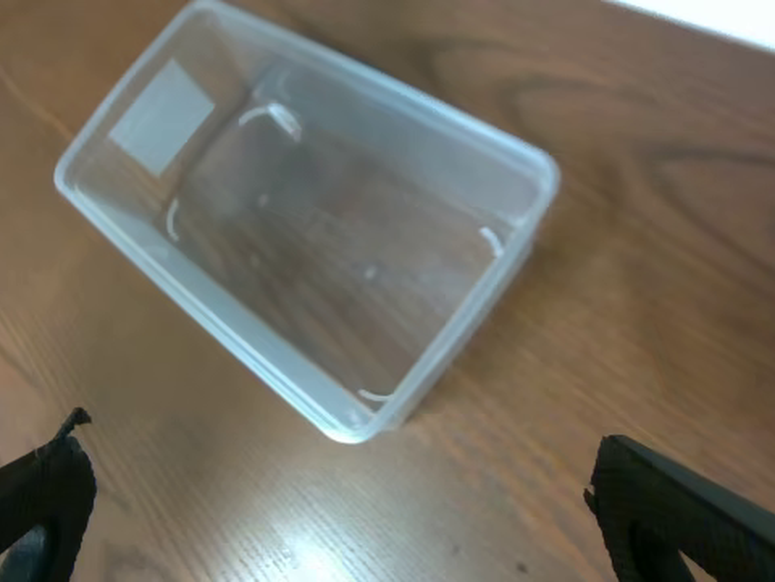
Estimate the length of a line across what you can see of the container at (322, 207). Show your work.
True span ≈ 19.3 cm
Opposite edges: (203, 326), (394, 80)
Span in pixels = √((394 − 203)² + (326 − 80)²) = 311 px
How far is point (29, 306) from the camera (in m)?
0.498
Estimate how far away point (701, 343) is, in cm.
30.9
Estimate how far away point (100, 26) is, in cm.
59.7
